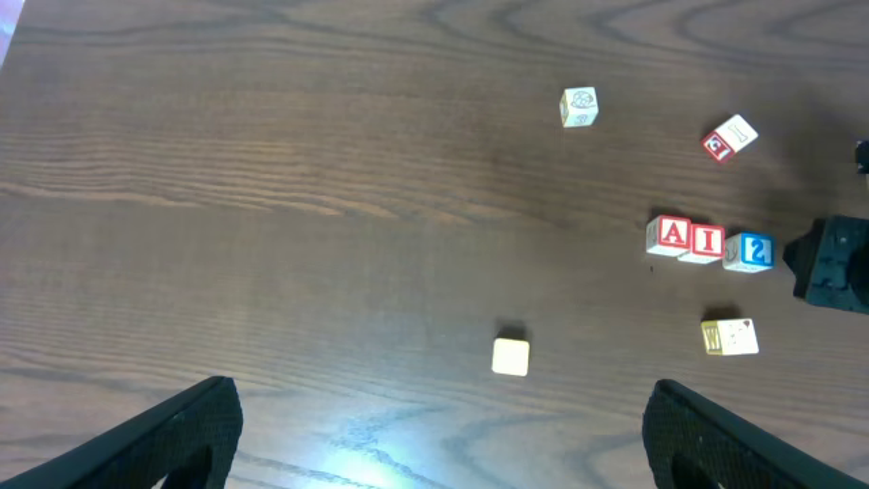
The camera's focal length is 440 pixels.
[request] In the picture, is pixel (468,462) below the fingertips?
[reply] yes
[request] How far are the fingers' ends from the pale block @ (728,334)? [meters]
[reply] 0.389m
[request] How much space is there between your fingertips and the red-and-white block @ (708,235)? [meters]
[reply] 0.399m
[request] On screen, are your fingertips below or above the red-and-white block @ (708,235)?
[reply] below
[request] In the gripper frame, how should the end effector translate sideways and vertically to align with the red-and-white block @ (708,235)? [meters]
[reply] 0.249m right, 0.098m down
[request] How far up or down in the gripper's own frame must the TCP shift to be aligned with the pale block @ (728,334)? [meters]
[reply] 0.168m down
